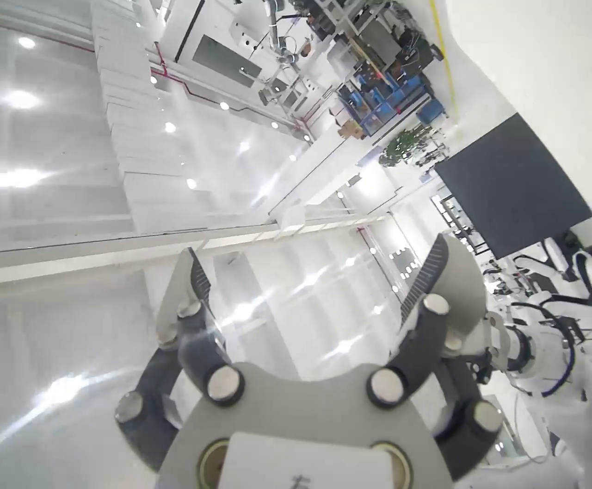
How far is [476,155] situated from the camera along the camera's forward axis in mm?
1382

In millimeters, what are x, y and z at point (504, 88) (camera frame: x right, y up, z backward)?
(472, 346, -486)

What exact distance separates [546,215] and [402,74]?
3.454 m

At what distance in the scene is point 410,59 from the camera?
311.7 cm

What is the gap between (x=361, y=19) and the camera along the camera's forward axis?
3.225 metres

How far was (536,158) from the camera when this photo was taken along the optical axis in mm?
1233

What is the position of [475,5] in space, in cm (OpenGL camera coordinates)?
(31.0, 41.8, -35.5)

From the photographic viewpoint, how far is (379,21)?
3.502 meters

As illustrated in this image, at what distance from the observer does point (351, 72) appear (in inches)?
144.87

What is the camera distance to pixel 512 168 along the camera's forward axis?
1.296 metres

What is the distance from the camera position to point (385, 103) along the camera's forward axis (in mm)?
4150

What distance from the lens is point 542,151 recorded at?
1.216 m

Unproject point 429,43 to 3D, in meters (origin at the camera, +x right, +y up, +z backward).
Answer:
(1.767, 2.690, -2.926)
